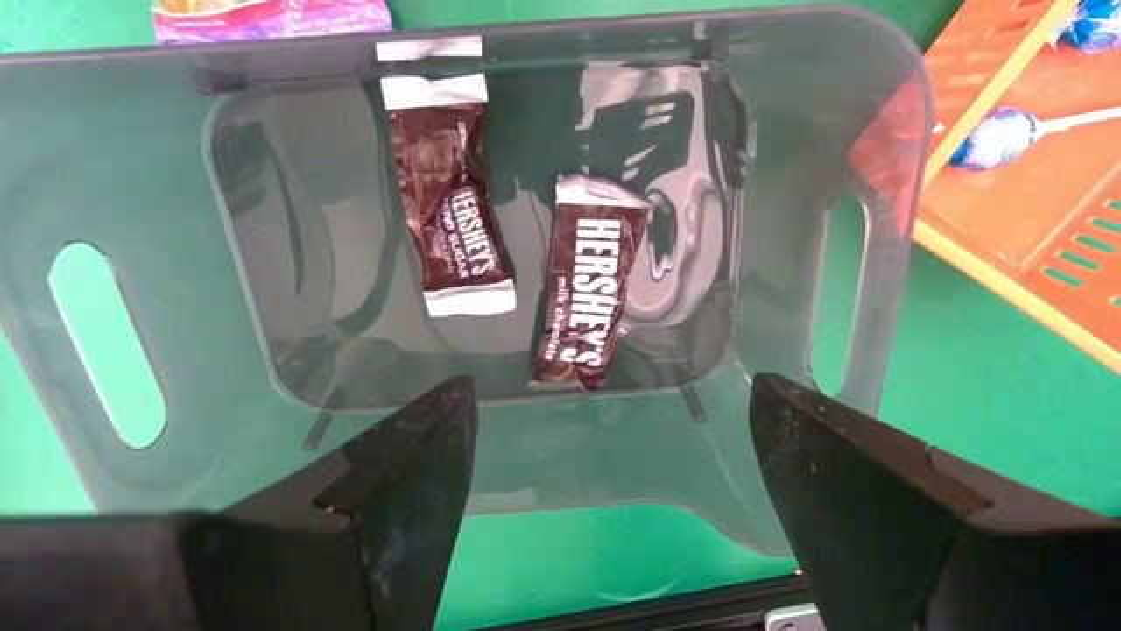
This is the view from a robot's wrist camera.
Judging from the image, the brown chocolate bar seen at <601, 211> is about 6.9 centimeters long.
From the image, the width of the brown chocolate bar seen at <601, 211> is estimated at 2.6 centimeters.
